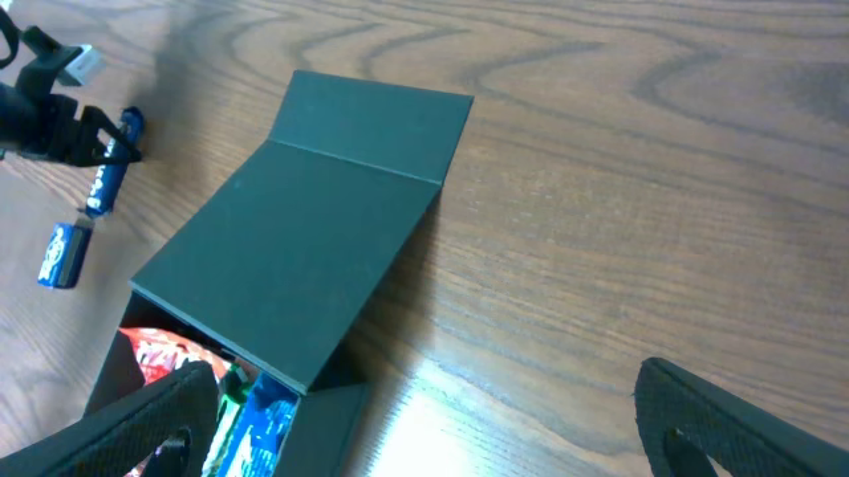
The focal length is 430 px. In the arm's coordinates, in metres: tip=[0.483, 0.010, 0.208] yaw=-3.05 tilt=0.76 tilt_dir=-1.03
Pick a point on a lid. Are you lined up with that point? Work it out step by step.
Lid: pixel (267, 272)
Spot straight below the gripper: (547, 360)
Offset right in the picture ≈ -0.197 m
Offset up in the picture ≈ 0.063 m
Picture right, in the arm's axes = (cos(yaw), sin(yaw)) = (cos(-3.05), sin(-3.05)) = (-0.996, -0.091)
Picture up, in the arm's axes = (-sin(yaw), cos(yaw)) = (0.091, -0.996)
Move = offset right * picture right + offset up * picture up = -0.197 * (-0.996, -0.091) + 0.063 * (0.091, -0.996) = (0.202, -0.045) m
Goal = tip + move = (0.483, 0.010) + (0.202, -0.045) = (0.685, -0.035) m
Distance to move = sqrt(0.202^2 + (-0.045)^2) = 0.207 m
Lined up (within 0.02 m)? 0.207 >= 0.02, so no
